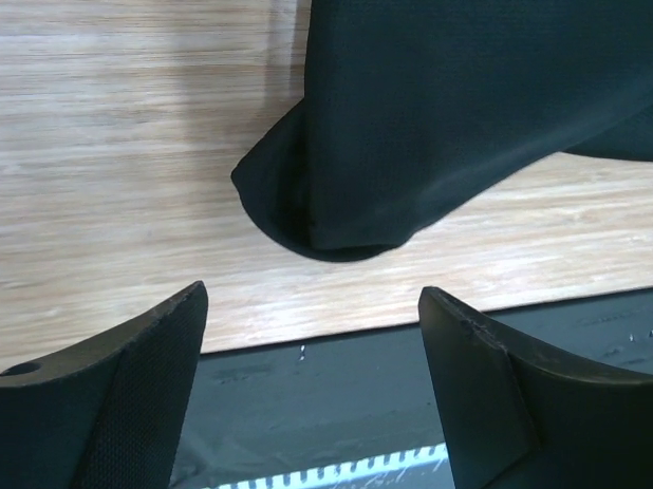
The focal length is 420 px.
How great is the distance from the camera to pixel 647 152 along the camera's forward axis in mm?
183

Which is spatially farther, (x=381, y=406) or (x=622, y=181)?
(x=381, y=406)

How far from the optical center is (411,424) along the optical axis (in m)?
0.257

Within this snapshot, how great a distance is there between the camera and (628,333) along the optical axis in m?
0.264

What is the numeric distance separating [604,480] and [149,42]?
0.158m

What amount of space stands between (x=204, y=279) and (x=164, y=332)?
73 millimetres

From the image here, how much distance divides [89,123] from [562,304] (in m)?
0.251

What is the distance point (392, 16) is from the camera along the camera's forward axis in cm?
13.2

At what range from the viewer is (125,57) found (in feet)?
0.438

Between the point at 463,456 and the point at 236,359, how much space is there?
0.415 feet

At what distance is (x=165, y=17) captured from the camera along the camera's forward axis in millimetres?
130

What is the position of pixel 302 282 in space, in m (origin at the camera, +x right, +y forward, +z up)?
(-0.011, 0.193, -0.018)

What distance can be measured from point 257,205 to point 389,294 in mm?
84

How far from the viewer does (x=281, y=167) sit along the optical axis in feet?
0.509

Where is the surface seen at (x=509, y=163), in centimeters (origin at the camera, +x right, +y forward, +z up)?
(7.0, 15.8, 3.1)

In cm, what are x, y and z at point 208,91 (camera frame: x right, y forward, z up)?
(-4.1, 14.4, 5.3)

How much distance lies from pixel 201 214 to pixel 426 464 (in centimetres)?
23.6

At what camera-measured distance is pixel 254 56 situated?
0.463ft

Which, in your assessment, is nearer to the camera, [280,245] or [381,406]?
[280,245]

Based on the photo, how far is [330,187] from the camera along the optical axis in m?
0.151

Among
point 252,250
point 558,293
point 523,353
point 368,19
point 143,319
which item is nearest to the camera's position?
point 523,353

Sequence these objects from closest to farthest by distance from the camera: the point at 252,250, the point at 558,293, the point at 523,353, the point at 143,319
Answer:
the point at 523,353 < the point at 143,319 < the point at 252,250 < the point at 558,293
